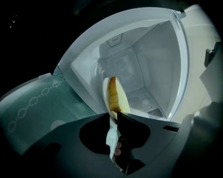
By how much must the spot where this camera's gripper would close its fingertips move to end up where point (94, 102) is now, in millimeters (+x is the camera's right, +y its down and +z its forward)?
(-46, -21, 3)

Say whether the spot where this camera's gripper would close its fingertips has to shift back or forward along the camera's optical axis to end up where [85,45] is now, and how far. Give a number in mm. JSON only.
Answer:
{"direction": "back", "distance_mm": 54}

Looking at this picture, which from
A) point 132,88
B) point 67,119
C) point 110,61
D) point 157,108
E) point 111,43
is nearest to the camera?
point 67,119

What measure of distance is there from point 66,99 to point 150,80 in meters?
0.349

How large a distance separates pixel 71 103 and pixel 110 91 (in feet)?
0.300

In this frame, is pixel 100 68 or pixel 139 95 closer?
pixel 100 68

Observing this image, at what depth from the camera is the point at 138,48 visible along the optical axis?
195mm

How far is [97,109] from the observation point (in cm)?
12.2

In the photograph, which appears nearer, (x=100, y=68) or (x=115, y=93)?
(x=115, y=93)

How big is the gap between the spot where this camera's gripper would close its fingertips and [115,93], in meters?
0.041

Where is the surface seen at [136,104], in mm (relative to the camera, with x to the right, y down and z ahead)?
(137, 91, 267)

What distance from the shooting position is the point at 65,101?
8.4cm

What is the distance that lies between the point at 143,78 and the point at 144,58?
142 mm

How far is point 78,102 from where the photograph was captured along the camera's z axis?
4.29 inches

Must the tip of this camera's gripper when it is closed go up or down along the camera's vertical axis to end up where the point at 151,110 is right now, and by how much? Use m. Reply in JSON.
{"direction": "down", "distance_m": 0.050}

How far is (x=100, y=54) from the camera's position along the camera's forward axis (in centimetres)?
16.1

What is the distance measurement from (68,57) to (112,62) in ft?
0.884

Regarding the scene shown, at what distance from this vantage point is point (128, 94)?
36.9 centimetres

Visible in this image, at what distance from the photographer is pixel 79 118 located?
97mm

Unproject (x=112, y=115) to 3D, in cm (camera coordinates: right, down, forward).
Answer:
(0.0, 5.7, 9.8)

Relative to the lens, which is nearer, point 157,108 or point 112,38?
point 112,38

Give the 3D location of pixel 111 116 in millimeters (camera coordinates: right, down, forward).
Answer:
(0, 58, 97)

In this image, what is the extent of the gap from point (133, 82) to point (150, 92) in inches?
4.78

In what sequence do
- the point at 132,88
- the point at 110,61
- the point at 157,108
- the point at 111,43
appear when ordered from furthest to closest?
1. the point at 132,88
2. the point at 110,61
3. the point at 157,108
4. the point at 111,43

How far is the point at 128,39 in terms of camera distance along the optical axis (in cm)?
15.5

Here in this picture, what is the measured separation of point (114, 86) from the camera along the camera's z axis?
0.128 meters

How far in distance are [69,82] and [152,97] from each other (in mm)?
345
